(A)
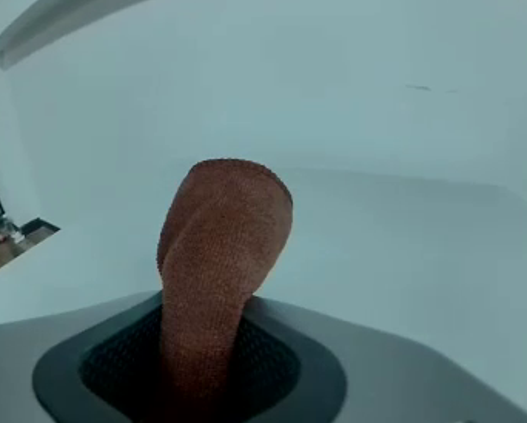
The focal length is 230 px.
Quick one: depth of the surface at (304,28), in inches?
20.5
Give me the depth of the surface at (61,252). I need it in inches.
10.8
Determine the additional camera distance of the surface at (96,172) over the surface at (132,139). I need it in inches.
5.2
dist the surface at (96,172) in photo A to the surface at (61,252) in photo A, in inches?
33.7
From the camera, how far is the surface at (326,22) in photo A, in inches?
19.9
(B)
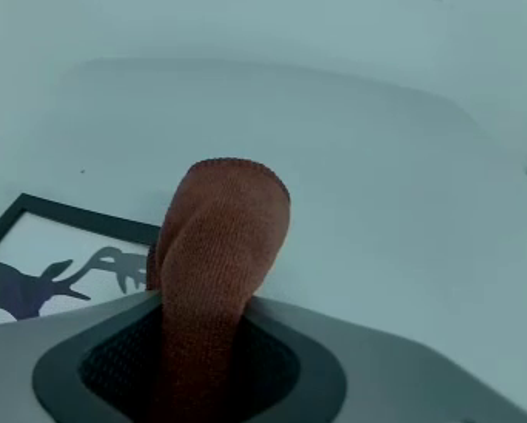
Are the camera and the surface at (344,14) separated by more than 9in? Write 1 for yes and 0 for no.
1
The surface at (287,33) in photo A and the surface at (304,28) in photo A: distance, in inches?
1.9
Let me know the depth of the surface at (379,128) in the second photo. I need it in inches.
13.9
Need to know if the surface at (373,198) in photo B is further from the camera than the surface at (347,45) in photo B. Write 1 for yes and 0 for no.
0
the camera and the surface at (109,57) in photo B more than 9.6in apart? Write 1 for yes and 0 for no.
1
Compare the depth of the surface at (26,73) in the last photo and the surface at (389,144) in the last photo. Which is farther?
surface at (26,73) in the last photo
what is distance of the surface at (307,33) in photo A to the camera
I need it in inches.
20.7
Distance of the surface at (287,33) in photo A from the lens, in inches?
21.0
